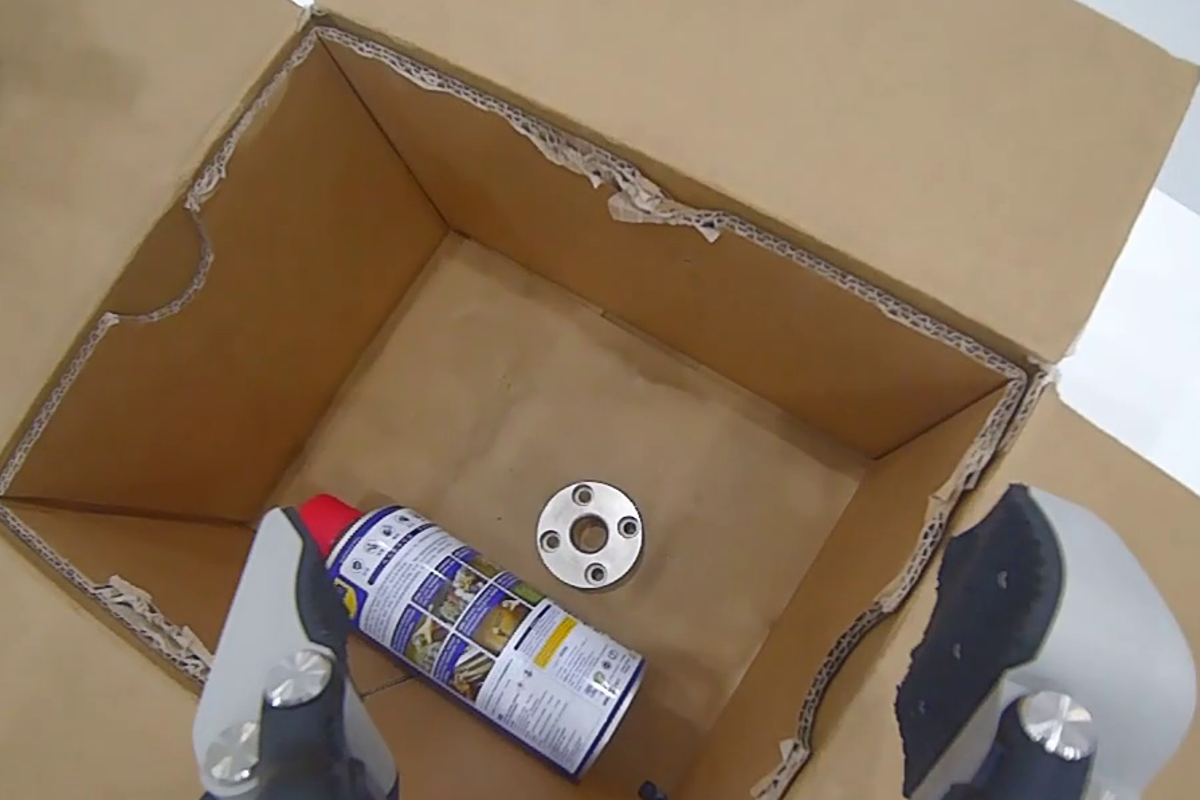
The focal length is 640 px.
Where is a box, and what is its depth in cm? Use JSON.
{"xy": [648, 167], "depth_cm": 22.1}
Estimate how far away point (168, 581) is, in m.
0.251
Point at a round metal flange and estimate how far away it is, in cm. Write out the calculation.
Location: (589, 536)
Edge pixels: (536, 534), (643, 534)
Size in pixels = 643 - 536 = 107 px
Physical size: about 5.7 cm
Distance = focal length * physical size / size in pixels = 640 * 5.7 / 107 = 34.1 cm
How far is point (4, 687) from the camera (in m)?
0.205
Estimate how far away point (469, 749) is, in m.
0.269
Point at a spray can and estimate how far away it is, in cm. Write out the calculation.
Location: (487, 639)
Edge pixels: (422, 674), (493, 563)
Size in pixels = sqrt((493 - 422)^2 + (674 - 563)^2) = 132 px
Physical size: about 6.0 cm
Distance = focal length * physical size / size in pixels = 640 * 6.0 / 132 = 29.1 cm
